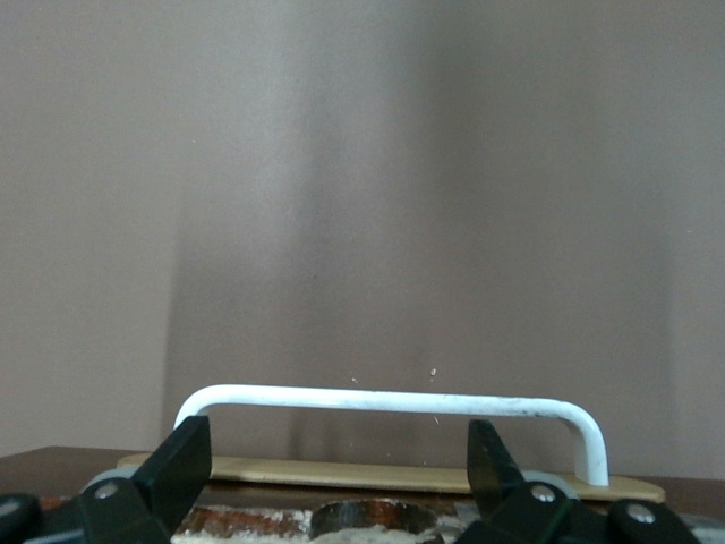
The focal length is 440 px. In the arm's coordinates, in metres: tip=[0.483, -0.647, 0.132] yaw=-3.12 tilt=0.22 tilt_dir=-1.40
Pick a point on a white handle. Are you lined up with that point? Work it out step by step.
White handle: pixel (385, 399)
Spot straight below the gripper: (358, 393)
Gap right in the picture ≈ 0.018 m
Gap up in the picture ≈ 0.011 m
Picture right, in the arm's axes = (cos(yaw), sin(yaw)) = (cos(-3.12), sin(-3.12)) = (-1.000, -0.022)
Picture up, in the arm's axes = (-sin(yaw), cos(yaw)) = (0.022, -1.000)
Move = gap right · picture right + gap up · picture up = 0.018 · (-1.000, -0.022) + 0.011 · (0.022, -1.000) = (-0.018, -0.011) m
Target = tip + move = (0.483, -0.647) + (-0.018, -0.011) = (0.465, -0.658) m
Length of the move = √((-0.018)² + (-0.011)²) = 0.021 m
Lined up (within 0.02 m)? 0.021 ≥ 0.02, so no
